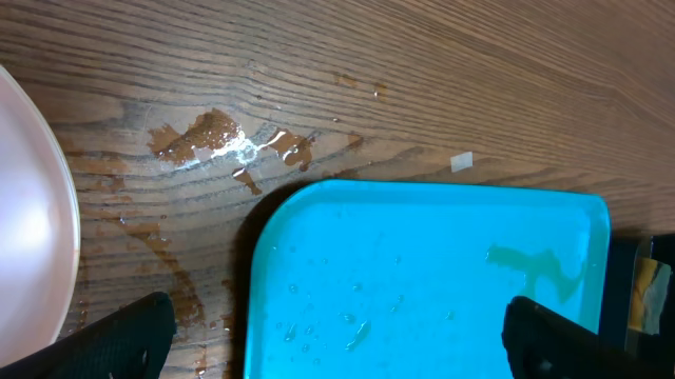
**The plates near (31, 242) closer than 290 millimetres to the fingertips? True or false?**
True.

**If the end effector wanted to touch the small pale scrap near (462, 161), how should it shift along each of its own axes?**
Right 100 millimetres, down 28 millimetres, forward 187 millimetres.

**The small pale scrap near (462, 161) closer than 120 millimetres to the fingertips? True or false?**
False.

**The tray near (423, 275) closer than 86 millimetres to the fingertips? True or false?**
False.

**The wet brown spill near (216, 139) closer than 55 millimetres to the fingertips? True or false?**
False.

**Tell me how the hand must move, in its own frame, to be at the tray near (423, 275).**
Right 65 millimetres, down 99 millimetres, forward 134 millimetres.

